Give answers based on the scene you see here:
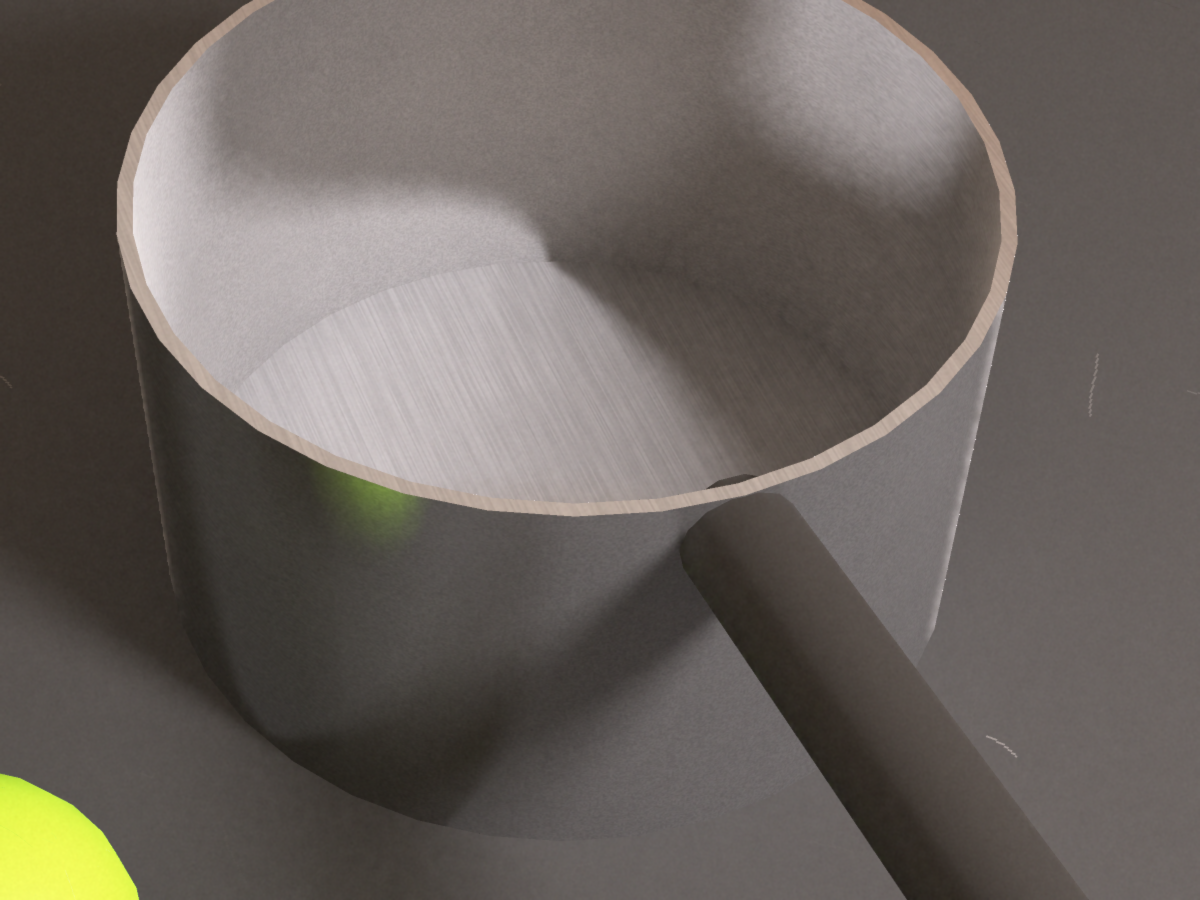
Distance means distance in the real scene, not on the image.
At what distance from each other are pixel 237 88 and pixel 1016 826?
0.25 meters

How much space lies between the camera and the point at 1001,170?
0.56 meters

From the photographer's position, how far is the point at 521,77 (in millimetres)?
633

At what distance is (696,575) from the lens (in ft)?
1.63

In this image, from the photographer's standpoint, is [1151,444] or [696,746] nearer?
[696,746]

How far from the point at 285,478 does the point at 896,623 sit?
5.04 inches

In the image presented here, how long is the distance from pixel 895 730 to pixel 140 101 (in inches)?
13.21

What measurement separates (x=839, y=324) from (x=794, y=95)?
5.6 centimetres

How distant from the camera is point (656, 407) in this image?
0.64 metres

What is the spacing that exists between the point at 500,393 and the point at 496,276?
0.125 feet

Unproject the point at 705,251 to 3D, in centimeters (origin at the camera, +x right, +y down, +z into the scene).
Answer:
(2.4, -4.5, 65.9)

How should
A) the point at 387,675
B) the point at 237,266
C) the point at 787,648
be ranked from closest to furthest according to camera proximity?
the point at 787,648, the point at 387,675, the point at 237,266

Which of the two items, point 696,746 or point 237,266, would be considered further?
point 237,266

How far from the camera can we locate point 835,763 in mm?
452

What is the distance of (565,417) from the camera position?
2.084 feet

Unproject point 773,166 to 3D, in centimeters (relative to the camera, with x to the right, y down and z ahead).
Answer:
(3.8, -6.2, 63.3)

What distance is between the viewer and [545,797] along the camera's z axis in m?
0.55

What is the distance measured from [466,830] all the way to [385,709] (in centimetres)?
3.5

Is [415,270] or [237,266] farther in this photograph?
[415,270]

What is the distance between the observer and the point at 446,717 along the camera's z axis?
537mm

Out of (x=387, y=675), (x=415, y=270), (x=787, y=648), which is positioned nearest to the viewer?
(x=787, y=648)

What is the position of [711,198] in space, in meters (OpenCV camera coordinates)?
(0.025, -0.056, 0.648)

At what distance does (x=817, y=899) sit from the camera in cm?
55.3
